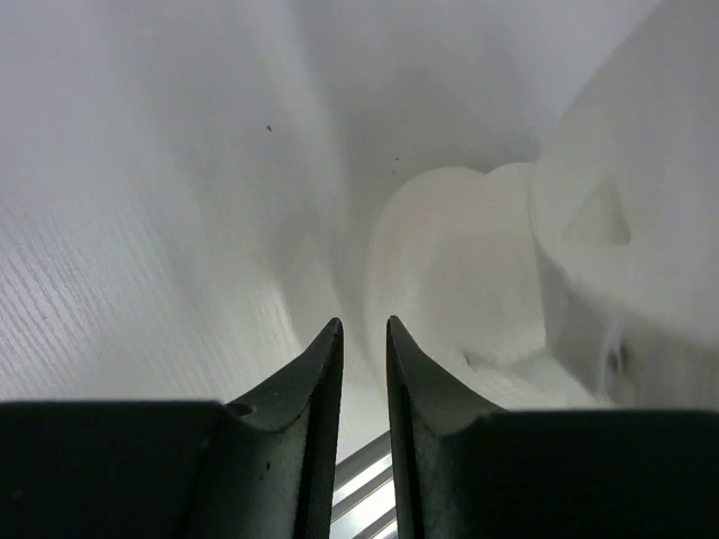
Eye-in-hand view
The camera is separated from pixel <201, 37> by 22.2cm.
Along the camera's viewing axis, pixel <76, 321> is 20.7cm out.
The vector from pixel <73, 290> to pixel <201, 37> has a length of 14.0cm.
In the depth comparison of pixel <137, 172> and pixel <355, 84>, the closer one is pixel <137, 172>.
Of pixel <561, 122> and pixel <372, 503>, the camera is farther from pixel <561, 122>.
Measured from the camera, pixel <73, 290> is 20.5cm away.
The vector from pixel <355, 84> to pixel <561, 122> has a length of 18.6cm.
